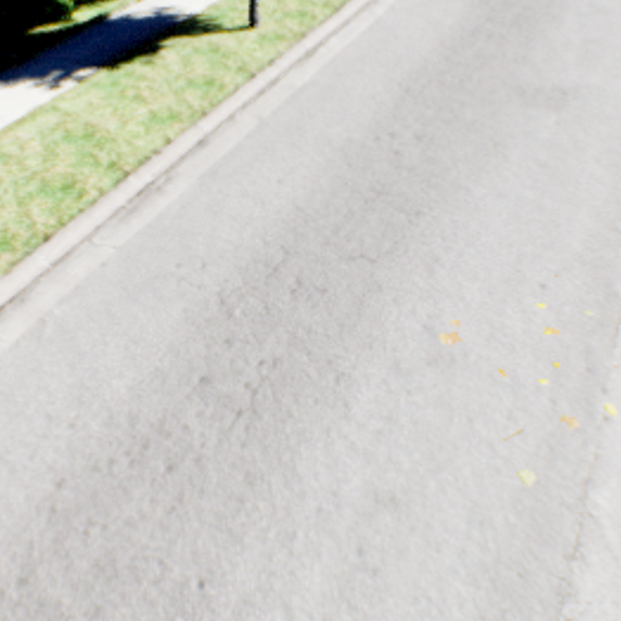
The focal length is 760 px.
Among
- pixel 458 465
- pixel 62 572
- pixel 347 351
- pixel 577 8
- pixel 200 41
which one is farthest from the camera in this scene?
pixel 577 8

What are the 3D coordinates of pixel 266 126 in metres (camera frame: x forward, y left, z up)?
(8.31, 0.50, 2.08)

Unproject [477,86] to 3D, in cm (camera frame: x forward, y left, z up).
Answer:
(907, -200, 274)

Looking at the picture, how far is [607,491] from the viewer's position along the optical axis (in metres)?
4.67

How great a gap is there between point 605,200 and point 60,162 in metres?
5.30

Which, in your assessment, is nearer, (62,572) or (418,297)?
(62,572)

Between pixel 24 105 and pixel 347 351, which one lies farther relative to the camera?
pixel 24 105

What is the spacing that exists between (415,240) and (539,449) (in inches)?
91.0

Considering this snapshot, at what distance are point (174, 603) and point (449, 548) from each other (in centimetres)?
152

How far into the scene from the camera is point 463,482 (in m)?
4.71

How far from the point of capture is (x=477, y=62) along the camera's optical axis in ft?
31.6

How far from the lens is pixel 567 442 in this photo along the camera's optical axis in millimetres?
4952

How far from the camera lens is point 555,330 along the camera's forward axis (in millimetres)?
5734

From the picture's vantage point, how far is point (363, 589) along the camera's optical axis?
13.7 feet

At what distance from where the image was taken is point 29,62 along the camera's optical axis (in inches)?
375

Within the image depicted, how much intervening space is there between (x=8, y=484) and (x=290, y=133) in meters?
4.91

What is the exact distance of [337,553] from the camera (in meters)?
4.34

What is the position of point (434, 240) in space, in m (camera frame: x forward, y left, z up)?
(6.61, -1.06, 0.63)

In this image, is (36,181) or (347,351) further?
(36,181)

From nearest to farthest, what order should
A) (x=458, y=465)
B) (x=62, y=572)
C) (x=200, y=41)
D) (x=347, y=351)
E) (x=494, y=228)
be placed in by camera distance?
(x=62, y=572)
(x=458, y=465)
(x=347, y=351)
(x=494, y=228)
(x=200, y=41)

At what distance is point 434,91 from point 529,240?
124 inches

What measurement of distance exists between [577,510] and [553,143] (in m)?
4.57

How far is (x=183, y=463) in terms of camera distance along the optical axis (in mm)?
4789
